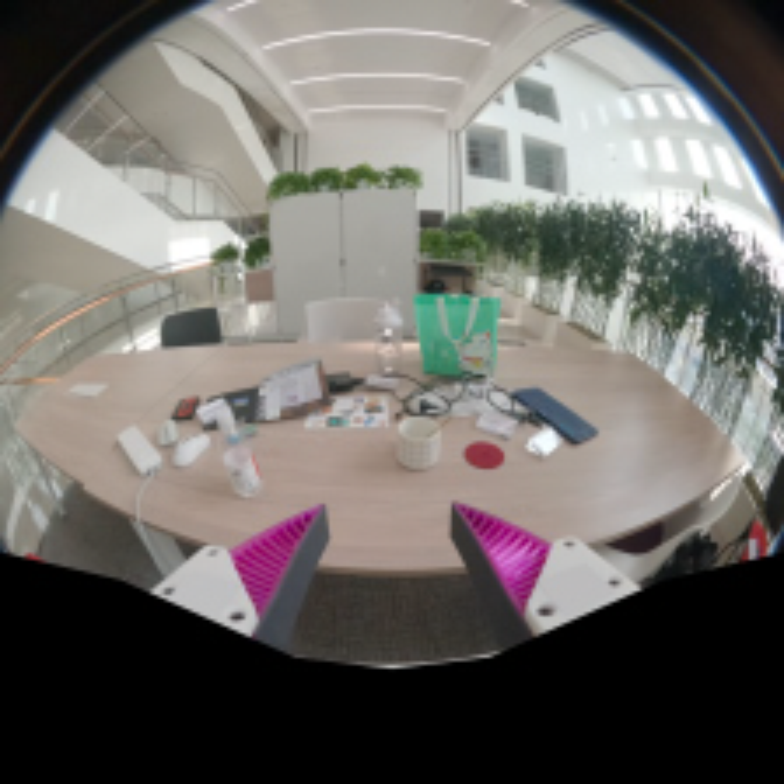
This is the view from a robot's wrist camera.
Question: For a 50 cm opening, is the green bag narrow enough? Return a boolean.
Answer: True

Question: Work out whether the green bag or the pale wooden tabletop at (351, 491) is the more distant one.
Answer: green bag

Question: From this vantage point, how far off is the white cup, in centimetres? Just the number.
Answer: 57.7

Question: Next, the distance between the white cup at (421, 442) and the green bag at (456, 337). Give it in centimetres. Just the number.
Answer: 44.7

